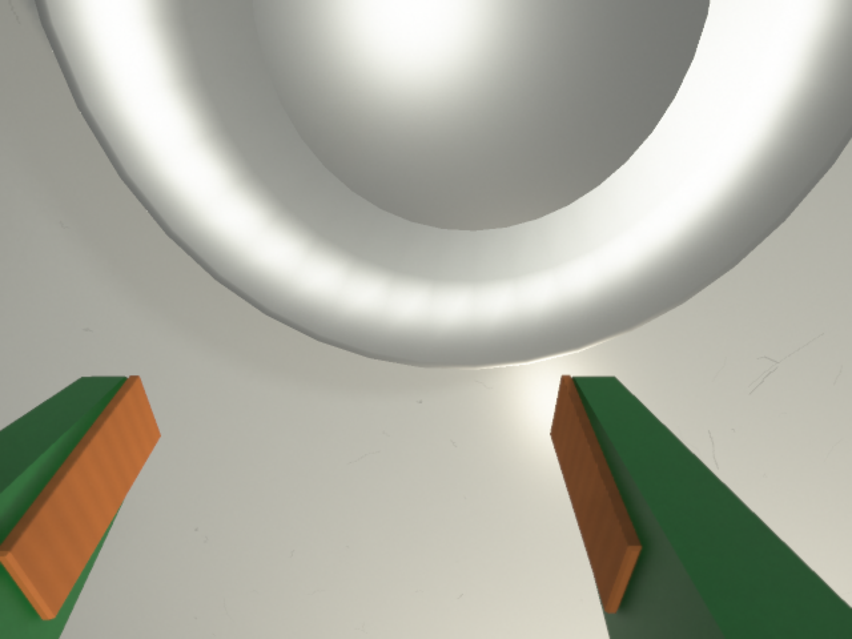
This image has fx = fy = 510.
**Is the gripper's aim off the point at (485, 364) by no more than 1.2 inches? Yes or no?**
No.

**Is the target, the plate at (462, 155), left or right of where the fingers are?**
right

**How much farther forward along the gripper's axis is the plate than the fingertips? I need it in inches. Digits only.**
4.4

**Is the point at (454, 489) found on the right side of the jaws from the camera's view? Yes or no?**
Yes.

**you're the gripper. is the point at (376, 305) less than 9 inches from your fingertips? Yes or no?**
Yes.

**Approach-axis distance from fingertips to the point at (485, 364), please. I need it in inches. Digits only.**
3.7

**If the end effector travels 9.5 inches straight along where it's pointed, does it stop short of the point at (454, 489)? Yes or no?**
No.

